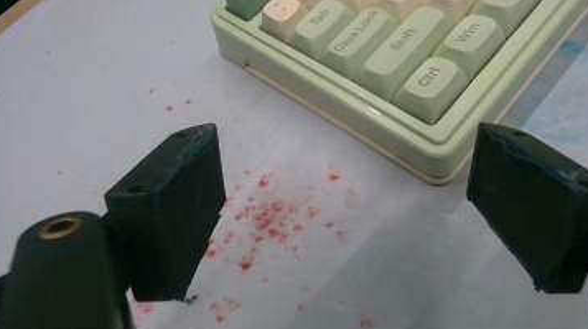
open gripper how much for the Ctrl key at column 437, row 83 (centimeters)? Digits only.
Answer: 2.2
